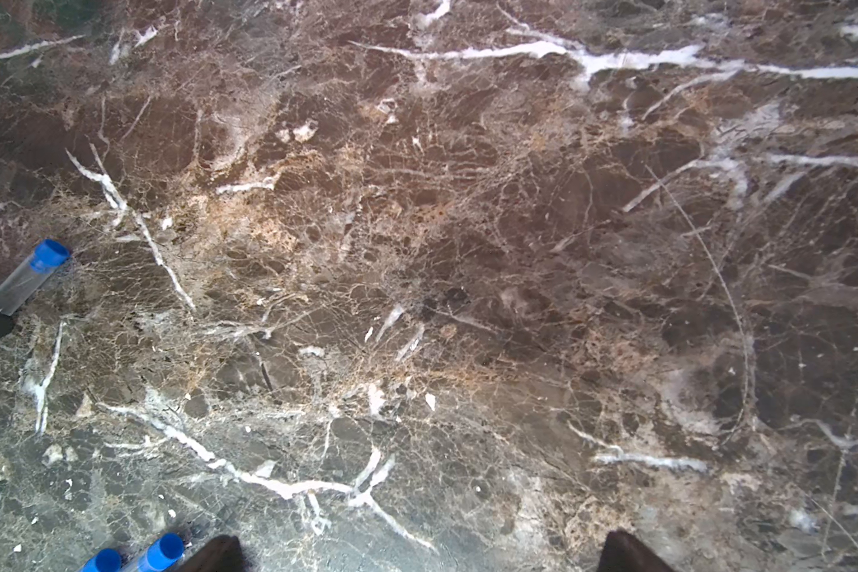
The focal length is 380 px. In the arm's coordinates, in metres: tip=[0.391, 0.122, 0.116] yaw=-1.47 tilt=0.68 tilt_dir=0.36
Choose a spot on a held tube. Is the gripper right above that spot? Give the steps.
Held tube: pixel (9, 290)
Where the gripper would land: (457, 484)
Offset right in the image ≈ -0.304 m
Offset up in the image ≈ 0.108 m
Image right, in the arm's axes = (cos(yaw), sin(yaw)) = (cos(-1.47), sin(-1.47)) = (0.101, -0.995)
Image up, in the arm's axes = (-sin(yaw), cos(yaw)) = (0.995, 0.101)
Move = offset right × image right + offset up × image up = -0.304 × (0.101, -0.995) + 0.108 × (0.995, 0.101) = (0.077, 0.313) m
New position = tip + move = (0.391, 0.122) + (0.077, 0.313) = (0.468, 0.435) m
Length of the move = √(0.077² + 0.313²) = 0.322 m
Lined up (within 0.02 m)? 0.322 ≥ 0.02, so no
